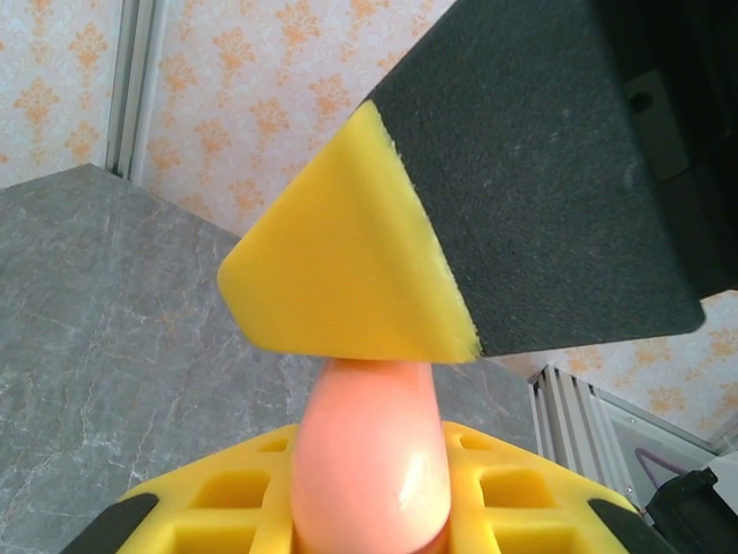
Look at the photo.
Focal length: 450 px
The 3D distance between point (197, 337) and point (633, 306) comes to 45.5 cm.
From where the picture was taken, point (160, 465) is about 34.4 cm away.
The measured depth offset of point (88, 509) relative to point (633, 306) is 24.2 cm.
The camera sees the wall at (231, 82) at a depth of 61.5 cm.
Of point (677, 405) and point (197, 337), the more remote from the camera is point (677, 405).
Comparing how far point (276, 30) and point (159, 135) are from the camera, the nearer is point (276, 30).
